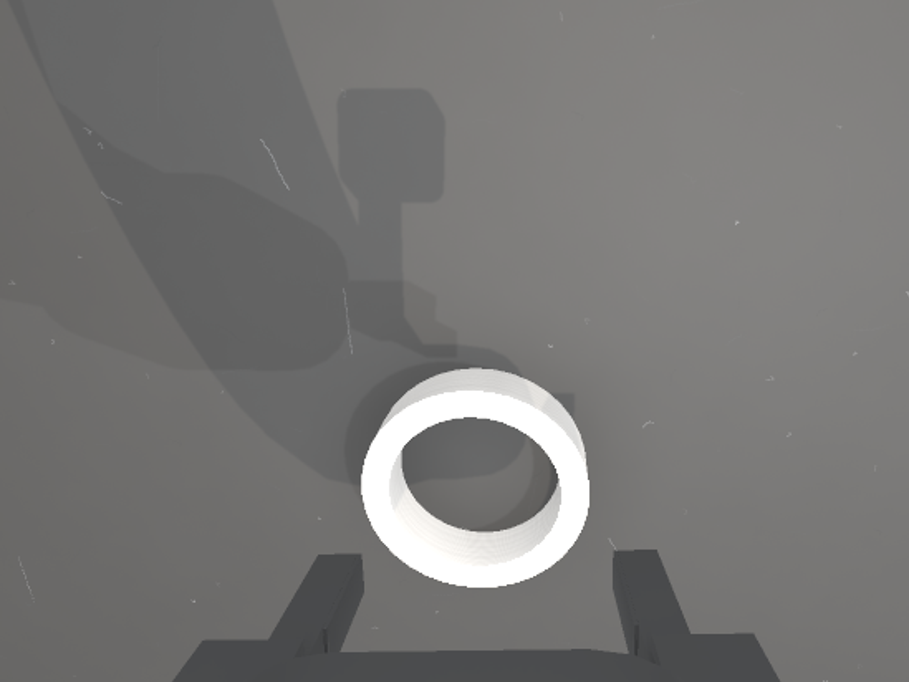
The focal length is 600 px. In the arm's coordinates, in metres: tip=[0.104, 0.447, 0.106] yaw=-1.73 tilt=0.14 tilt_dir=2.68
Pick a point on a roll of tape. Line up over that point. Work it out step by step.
Roll of tape: pixel (454, 543)
Going straight down, the gripper lands at: (509, 404)
Error right in the image ≈ -0.029 m
Error up in the image ≈ -0.080 m
Image right, in the arm's axes = (cos(yaw), sin(yaw)) = (cos(-1.73), sin(-1.73)) = (-0.159, -0.987)
Image up, in the arm's axes = (-sin(yaw), cos(yaw)) = (0.987, -0.159)
Move = error right × image right + error up × image up = -0.029 × (-0.159, -0.987) + (-0.080) × (0.987, -0.159) = (-0.074, 0.041) m
Goal = tip + move = (0.104, 0.447) + (-0.074, 0.041) = (0.030, 0.488) m
Distance to move = √((-0.074)² + 0.041²) = 0.085 m
Lined up already (within 0.02 m)? 0.085 ≥ 0.02, so no
